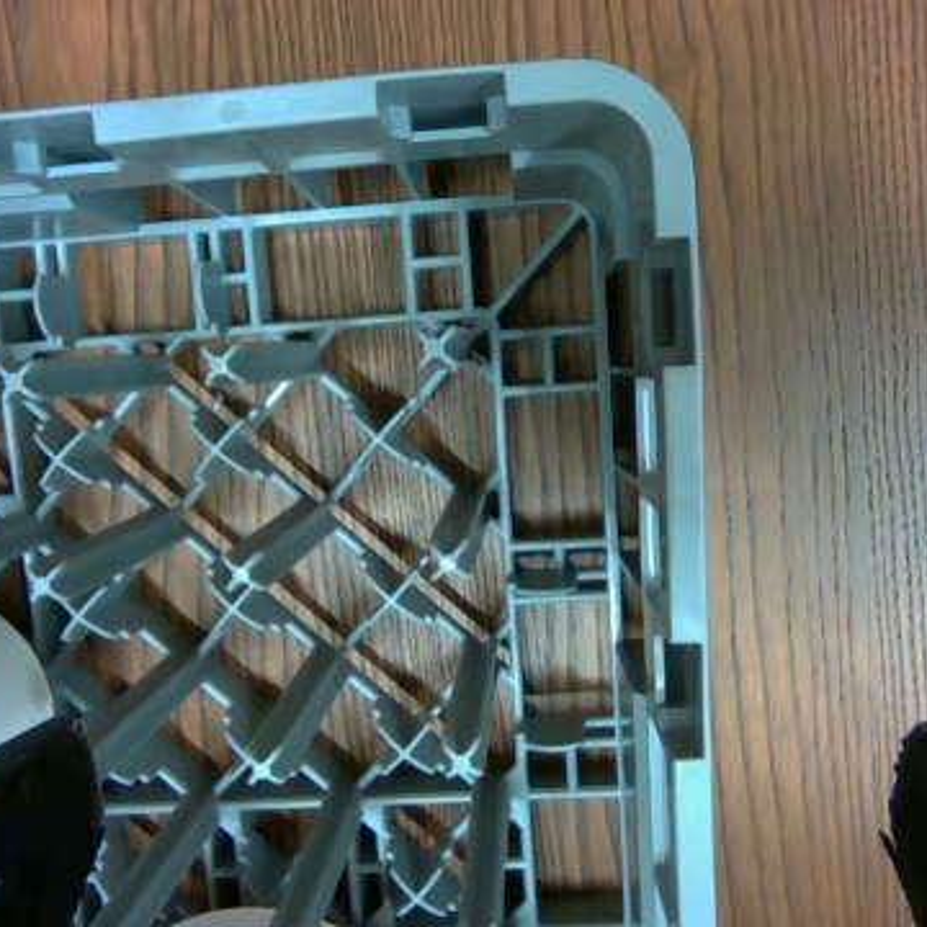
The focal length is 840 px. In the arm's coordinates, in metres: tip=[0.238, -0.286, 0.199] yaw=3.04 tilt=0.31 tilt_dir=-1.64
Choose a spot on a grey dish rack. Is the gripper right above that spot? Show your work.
Grey dish rack: pixel (11, 189)
Spot straight below the gripper: (501, 491)
Gap right in the image ≈ -0.136 m
Gap up in the image ≈ 0.092 m
Image right, in the arm's axes = (cos(yaw), sin(yaw)) = (cos(3.04), sin(3.04)) = (-0.995, 0.101)
Image up, in the arm's axes = (-sin(yaw), cos(yaw)) = (-0.101, -0.995)
Move = gap right × image right + gap up × image up = -0.136 × (-0.995, 0.101) + 0.092 × (-0.101, -0.995) = (0.126, -0.105) m
Goal = tip + move = (0.238, -0.286) + (0.126, -0.105) = (0.364, -0.391) m
Distance to move = √(0.126² + (-0.105)²) = 0.164 m
Lined up (within 0.02 m)? 0.164 ≥ 0.02, so no
